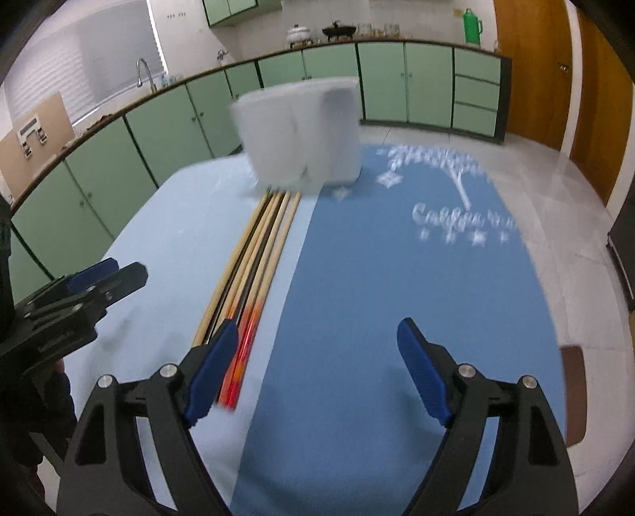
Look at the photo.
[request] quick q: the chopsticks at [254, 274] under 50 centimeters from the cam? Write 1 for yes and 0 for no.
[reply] 1
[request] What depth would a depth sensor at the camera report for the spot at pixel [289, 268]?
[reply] 20.9 centimeters.
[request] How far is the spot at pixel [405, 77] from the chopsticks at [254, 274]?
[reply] 194.7 centimeters.
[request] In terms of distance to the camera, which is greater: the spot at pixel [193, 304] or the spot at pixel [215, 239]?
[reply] The spot at pixel [215, 239].
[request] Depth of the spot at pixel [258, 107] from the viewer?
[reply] 22.4 centimeters.
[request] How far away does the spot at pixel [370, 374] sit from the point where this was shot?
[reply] 14.0 centimeters.
